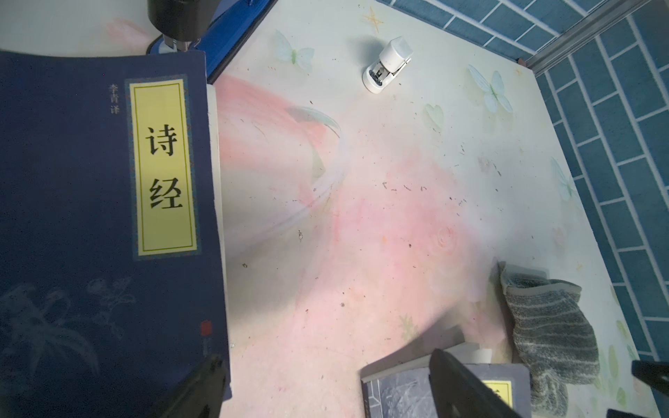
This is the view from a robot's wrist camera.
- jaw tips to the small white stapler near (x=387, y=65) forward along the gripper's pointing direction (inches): 8.3
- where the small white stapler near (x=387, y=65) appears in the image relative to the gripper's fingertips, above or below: above
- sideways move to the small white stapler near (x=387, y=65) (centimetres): right: 5.9
